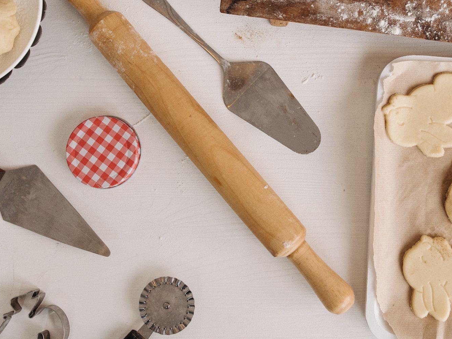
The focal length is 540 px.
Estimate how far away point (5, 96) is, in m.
0.56
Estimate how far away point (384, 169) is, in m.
0.52
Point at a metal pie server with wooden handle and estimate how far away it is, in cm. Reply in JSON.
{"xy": [21, 196], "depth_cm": 54.5}
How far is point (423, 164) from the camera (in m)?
0.52
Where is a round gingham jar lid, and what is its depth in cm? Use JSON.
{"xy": [102, 152], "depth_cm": 53.5}
